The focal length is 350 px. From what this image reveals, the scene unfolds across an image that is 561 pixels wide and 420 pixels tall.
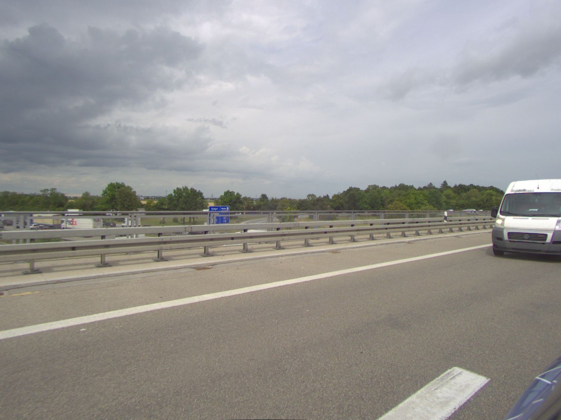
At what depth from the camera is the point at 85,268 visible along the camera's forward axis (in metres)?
7.23

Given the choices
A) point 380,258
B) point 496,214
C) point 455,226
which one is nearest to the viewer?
point 380,258

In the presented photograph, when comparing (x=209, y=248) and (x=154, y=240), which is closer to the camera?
(x=154, y=240)

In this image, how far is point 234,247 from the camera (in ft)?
36.0

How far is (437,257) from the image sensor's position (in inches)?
408

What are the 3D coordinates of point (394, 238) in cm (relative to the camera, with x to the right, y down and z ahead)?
(501, 118, 1547)

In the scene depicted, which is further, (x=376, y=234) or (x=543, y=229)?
(x=376, y=234)

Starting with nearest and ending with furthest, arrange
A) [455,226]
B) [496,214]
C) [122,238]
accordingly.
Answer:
[122,238]
[496,214]
[455,226]

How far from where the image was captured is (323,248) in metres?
11.6

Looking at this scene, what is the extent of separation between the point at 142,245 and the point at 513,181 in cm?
1199

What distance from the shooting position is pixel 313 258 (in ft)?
32.3

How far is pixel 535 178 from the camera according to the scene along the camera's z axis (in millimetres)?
11711

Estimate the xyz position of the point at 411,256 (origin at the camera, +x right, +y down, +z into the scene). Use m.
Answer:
(3.94, 1.34, 10.70)

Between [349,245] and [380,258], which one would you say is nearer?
[380,258]

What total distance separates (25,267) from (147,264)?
242 centimetres

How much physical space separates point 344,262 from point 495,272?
11.2ft

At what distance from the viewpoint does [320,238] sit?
13974mm

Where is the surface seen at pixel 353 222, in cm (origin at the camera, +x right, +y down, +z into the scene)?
(288, 47, 1381)

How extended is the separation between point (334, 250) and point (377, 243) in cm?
264

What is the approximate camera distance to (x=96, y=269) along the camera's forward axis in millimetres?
7296

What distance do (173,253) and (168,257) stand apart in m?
0.33

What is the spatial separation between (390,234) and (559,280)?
336 inches

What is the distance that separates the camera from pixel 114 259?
832 centimetres
